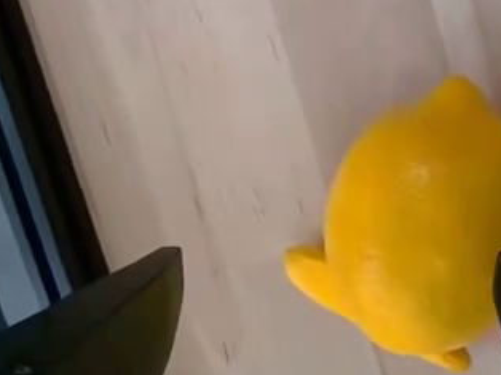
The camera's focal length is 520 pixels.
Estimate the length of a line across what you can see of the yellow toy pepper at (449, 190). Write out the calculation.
Physical span ≈ 6.5 cm
Edges: (363, 333), (496, 113)
Apparent span = sqrt((496 - 363)^2 + (333 - 113)^2) = 257 px
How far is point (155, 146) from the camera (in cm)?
19.6
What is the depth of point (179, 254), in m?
0.101
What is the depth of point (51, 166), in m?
0.208
